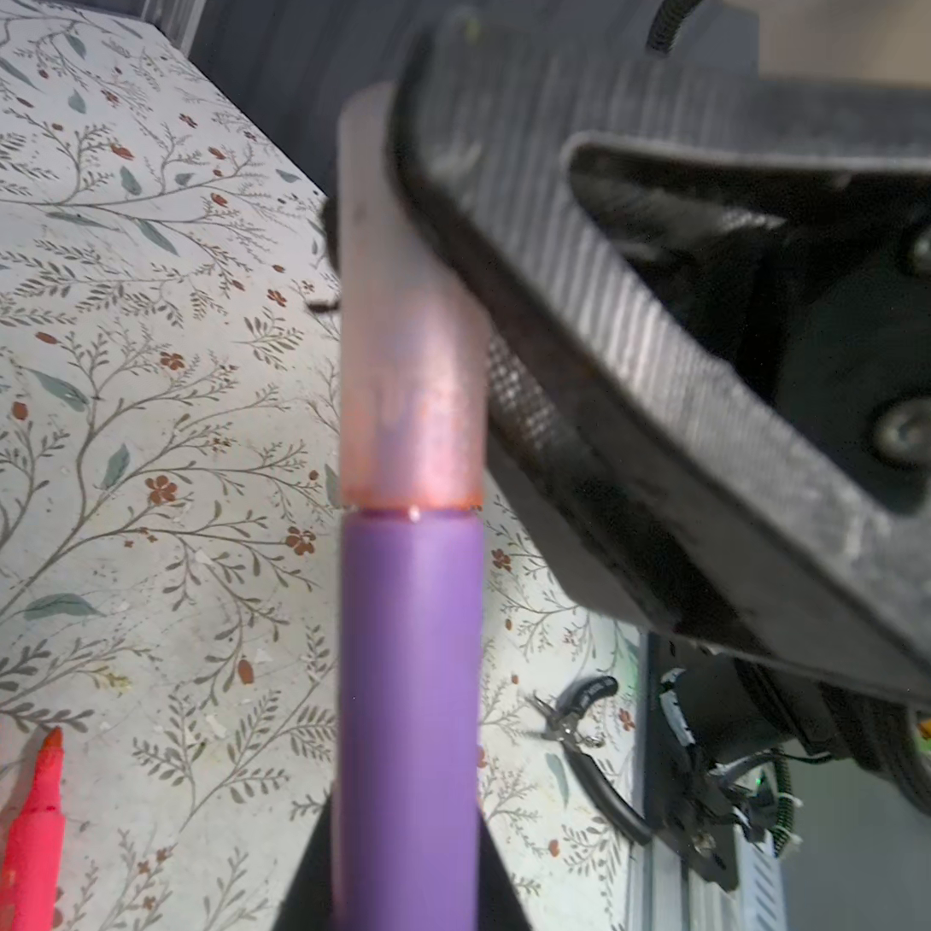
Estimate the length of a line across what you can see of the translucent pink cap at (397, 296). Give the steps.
Physical size ≈ 1.3 cm
Edges: (342, 297), (472, 296)
Apparent size = √((472 - 342)² + (297 - 296)²) = 130 px
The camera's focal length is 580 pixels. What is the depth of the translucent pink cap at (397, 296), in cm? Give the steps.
Depth = focal length × physical size / apparent size = 580 × 1.3 / 130 = 5.8 cm
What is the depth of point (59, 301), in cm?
31.3
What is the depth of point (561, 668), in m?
0.385
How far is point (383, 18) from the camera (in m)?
0.572
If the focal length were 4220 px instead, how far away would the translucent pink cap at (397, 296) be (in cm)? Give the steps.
Depth = focal length × physical size / apparent size = 4220 × 1.3 / 130 = 42.2 cm
